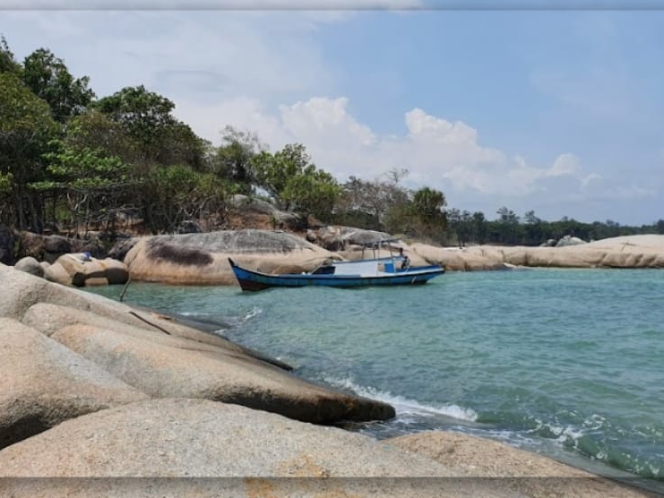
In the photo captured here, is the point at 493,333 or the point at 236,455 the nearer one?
the point at 236,455

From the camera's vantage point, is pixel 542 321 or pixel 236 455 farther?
pixel 542 321

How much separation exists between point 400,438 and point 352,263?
19.1 m

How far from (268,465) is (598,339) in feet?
30.9

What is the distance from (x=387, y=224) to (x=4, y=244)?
27.4 meters

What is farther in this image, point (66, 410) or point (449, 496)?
point (66, 410)

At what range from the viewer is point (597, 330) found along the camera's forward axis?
36.8ft

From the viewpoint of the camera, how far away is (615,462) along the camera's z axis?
15.9 ft

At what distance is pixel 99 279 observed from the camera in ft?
71.2

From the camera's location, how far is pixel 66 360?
3.26 metres

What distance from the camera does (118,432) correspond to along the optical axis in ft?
7.89

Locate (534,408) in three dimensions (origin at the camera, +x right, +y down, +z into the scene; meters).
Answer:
(2.20, 1.74, 6.29)

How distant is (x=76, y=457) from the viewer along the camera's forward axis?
2.26 meters

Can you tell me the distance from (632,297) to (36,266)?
18.8m

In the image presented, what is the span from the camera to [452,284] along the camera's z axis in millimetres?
23759

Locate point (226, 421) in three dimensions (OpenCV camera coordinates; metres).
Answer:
(-0.46, 0.75, 2.56)

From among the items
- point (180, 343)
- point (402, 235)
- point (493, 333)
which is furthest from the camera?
point (402, 235)

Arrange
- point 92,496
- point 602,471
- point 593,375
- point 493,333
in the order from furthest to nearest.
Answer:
point 493,333 > point 593,375 > point 602,471 > point 92,496

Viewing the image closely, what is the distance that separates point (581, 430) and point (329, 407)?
8.20 ft

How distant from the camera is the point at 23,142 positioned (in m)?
26.6

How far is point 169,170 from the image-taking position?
32583 millimetres

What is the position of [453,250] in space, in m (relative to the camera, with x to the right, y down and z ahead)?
(7.44, 0.08, 35.49)

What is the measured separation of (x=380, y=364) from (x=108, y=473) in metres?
6.59
